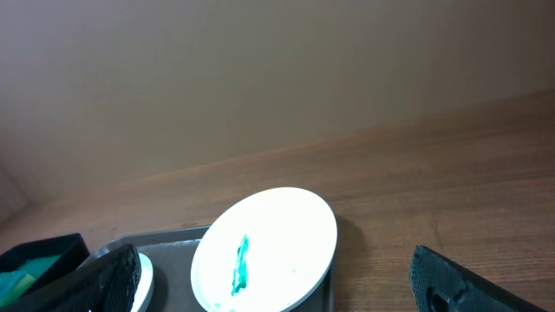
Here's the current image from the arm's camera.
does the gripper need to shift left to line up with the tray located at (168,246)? Yes
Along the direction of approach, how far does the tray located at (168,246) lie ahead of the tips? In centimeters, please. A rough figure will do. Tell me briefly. 27 cm from the fingertips.
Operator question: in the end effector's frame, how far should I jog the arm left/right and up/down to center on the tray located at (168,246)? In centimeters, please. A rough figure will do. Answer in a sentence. It's 17 cm left and 24 cm down in the gripper's frame.
